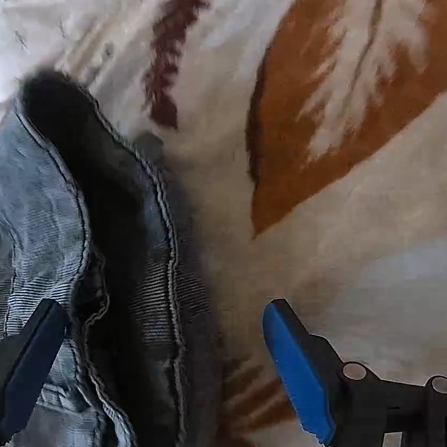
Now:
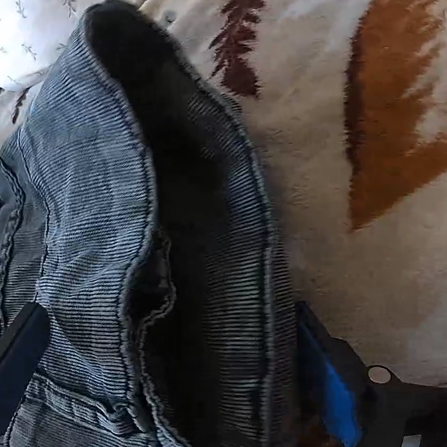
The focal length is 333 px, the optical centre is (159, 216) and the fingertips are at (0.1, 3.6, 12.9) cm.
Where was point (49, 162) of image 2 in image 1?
[8, 202]
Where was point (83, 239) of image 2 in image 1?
[40, 262]
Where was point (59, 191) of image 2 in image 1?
[19, 225]
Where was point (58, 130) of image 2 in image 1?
[12, 177]
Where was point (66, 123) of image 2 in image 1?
[18, 172]
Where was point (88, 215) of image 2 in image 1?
[42, 244]
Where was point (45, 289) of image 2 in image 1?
[15, 303]
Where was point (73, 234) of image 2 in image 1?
[33, 259]
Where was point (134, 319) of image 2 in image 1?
[80, 321]
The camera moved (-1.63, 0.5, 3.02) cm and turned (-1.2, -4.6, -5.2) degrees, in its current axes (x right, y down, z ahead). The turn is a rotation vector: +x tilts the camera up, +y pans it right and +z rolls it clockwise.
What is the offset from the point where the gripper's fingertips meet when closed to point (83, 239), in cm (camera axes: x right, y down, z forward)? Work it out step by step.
Same point in image 1: (40, 262)
Lens distortion: too large to triangulate
Depth ≈ 11.1 cm
Right of the camera = (x - centre x) · depth / focal length = (83 - 159) · 11.1 / 333 = -2.5 cm
Down from the camera = (y - centre y) · depth / focal length = (239 - 216) · 11.1 / 333 = 0.8 cm
Offset = (right, down, depth) - fingertips = (-2.5, 0.8, 11.1) - (0.1, 3.6, 12.9) = (-2.6, -2.8, -1.8) cm
Between the fingers? no
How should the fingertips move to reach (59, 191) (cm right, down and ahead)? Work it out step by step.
Same point in image 1: (19, 225)
Lens distortion: small
With the camera's turn undone = (19, 225) rotated by (1.2, 4.6, 5.2) degrees = (50, 207)
Disparity in y = 207 - 191 = 16 px
Pixels from centre = 207 - 216 = -9 px
Depth = (focal length · move down - pixels from centre · move ahead) / disparity = (333 · 0.5 - (-9) · 3.02) / 16 = (166.5 - (-27.18)) / 16 = 193.68 / 16 = 12.1 cm
Right of the camera ≈ -3.8 cm
Down from the camera ≈ -0.9 cm
Offset = (right, down, depth) - fingertips = (-3.8, -0.9, 12.1) - (0.1, 3.6, 12.9) = (-3.9, -4.5, -0.8) cm
Between the fingers? no
